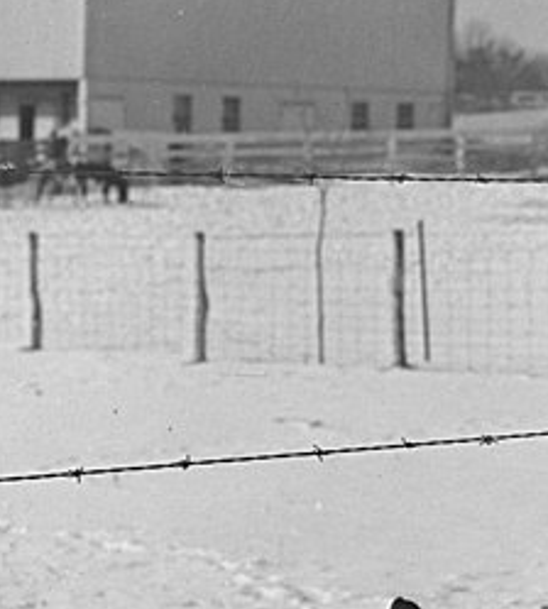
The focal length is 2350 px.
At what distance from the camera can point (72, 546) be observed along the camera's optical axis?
9551mm

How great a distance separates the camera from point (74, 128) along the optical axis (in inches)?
1798

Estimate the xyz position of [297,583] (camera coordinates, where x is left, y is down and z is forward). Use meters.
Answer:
(-0.09, 1.05, 8.82)

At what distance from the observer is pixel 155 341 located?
18.0 metres

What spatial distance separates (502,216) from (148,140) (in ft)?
48.4

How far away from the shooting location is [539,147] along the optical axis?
3851 centimetres

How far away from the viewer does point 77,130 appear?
4494 centimetres

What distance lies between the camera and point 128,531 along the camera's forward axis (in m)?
9.89

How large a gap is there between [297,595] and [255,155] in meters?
34.0

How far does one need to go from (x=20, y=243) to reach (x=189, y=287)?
19.4 ft

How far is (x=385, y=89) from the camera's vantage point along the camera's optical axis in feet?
162

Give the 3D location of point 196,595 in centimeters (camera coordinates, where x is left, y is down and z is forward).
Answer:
(28, 107, 860)

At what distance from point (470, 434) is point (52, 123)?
3445 cm

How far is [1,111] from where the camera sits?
156 feet

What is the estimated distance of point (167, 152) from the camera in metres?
42.0

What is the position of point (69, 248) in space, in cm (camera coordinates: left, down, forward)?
(230, -63, 2664)
